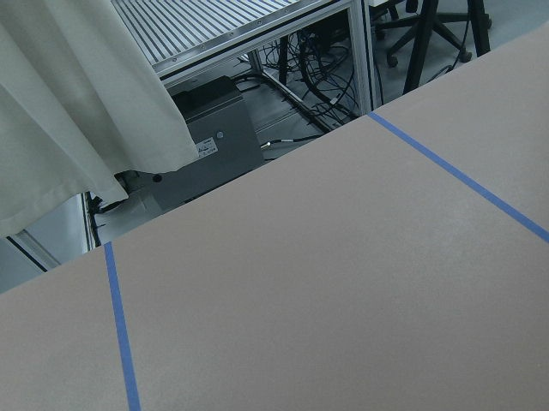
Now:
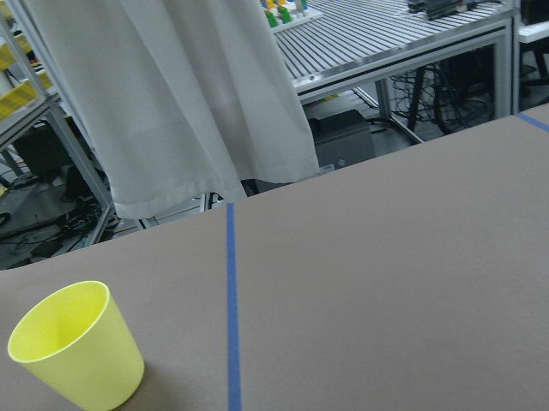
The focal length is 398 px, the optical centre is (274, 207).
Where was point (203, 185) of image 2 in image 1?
[74, 186]
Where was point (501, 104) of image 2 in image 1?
[359, 64]
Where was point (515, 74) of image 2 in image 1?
[368, 35]
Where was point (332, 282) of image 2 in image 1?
[225, 328]
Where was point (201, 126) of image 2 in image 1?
[57, 129]
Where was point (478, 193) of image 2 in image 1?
[343, 208]
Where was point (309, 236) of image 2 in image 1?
[196, 276]
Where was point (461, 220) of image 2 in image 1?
[331, 241]
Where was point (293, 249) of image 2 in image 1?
[183, 294]
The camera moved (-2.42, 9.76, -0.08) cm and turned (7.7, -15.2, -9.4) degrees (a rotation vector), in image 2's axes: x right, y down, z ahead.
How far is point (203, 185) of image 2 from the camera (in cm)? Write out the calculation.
Same point in image 1: (74, 186)
Lens distortion: small
With the camera's turn undone = (74, 186) rotated by (-7.7, 15.2, 9.4) degrees = (194, 218)
Parallax in y = 218 − 185 = 33 px
Pixels from centre = 218 − 207 = 11 px
Depth = (focal length × move down − pixels from centre × move ahead) / parallax = (398 × 9.76 − 11 × (-0.08)) / 33 = (3884.48 − (-0.88)) / 33 = 3885.36 / 33 = 117.7 cm
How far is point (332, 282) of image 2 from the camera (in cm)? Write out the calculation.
Same point in image 1: (225, 328)
Lens distortion: small
With the camera's turn undone = (225, 328) rotated by (-7.7, 15.2, 9.4) degrees = (306, 387)
Parallax in y = 387 − 282 = 105 px
Pixels from centre = 387 − 207 = 180 px
Depth = (focal length × move down − pixels from centre × move ahead) / parallax = (398 × 9.76 − 180 × (-0.08)) / 105 = (3884.48 − (-14.4)) / 105 = 3898.88 / 105 = 37.1 cm
